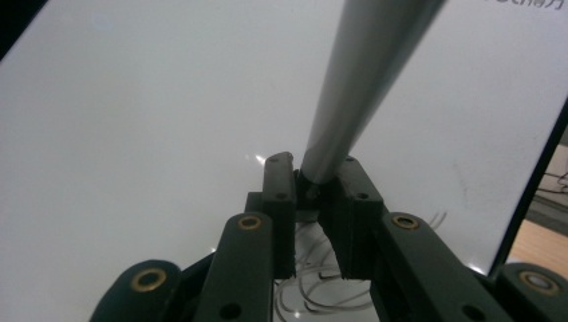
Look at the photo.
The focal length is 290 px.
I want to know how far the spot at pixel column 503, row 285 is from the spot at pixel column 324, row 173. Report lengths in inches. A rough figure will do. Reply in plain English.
The distance is about 2 inches.

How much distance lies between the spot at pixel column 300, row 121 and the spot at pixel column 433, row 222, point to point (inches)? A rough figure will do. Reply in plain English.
My estimate is 3 inches.

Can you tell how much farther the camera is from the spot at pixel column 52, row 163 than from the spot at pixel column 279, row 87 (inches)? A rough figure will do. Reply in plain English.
Looks like 2 inches.

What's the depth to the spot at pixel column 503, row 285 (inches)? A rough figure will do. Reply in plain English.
The depth is 2 inches.

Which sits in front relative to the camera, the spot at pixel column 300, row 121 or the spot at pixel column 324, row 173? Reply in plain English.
The nearer one is the spot at pixel column 324, row 173.

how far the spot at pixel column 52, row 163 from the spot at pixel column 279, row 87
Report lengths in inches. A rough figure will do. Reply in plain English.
Around 7 inches, point to point.

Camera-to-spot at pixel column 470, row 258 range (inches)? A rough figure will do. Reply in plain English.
I'd estimate 4 inches.

